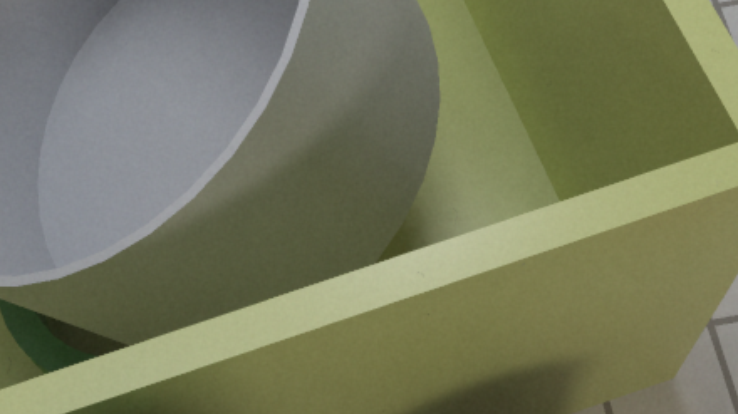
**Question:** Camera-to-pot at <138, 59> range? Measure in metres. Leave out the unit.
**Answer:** 0.459

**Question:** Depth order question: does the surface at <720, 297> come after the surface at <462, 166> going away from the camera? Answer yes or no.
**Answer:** no

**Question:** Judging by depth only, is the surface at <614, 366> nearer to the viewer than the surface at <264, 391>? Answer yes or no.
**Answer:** no

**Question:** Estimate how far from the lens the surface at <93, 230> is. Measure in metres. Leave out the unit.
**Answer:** 0.441

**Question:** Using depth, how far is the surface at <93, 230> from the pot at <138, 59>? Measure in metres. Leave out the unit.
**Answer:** 0.068

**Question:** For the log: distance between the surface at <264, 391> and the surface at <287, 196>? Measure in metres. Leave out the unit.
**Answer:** 0.056

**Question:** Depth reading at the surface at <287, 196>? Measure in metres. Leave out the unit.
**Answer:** 0.338

